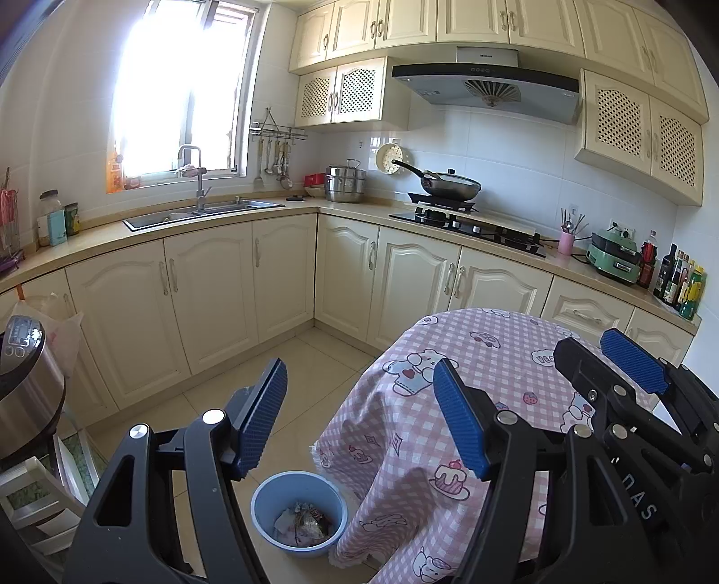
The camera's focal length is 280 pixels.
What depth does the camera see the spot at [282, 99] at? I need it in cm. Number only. 159
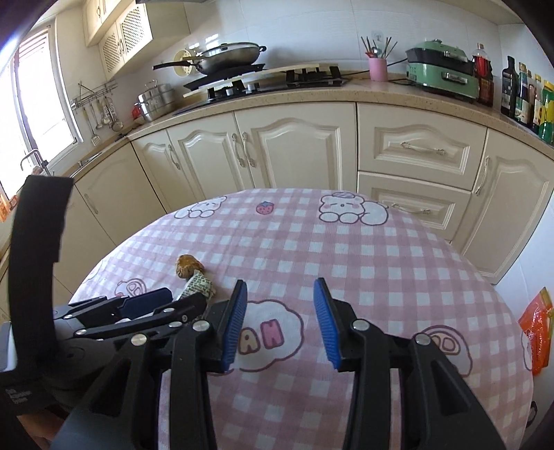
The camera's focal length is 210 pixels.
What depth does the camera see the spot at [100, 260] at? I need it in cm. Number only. 92
